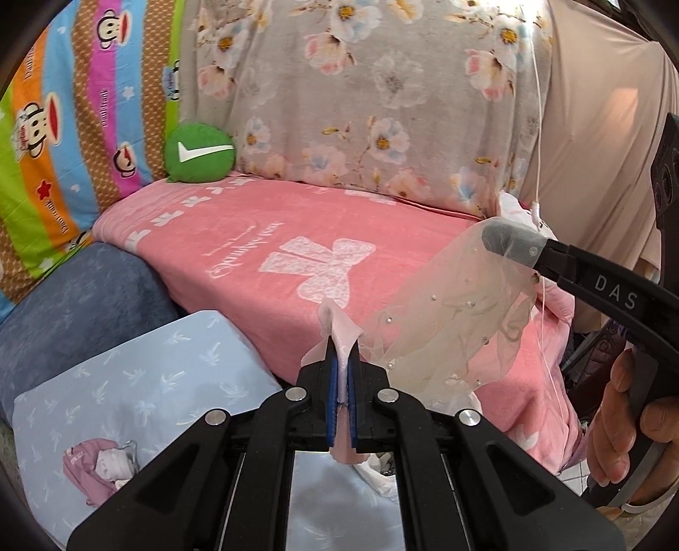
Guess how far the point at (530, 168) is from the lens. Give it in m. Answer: 0.70
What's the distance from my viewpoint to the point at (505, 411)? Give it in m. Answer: 0.43
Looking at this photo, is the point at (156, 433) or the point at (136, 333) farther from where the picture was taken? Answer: point at (136, 333)
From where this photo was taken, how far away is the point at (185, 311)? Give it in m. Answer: 0.68
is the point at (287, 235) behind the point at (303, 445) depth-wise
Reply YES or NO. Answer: YES
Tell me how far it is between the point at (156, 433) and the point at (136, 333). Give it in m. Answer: 0.47
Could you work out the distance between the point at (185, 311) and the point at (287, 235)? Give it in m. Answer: 0.39
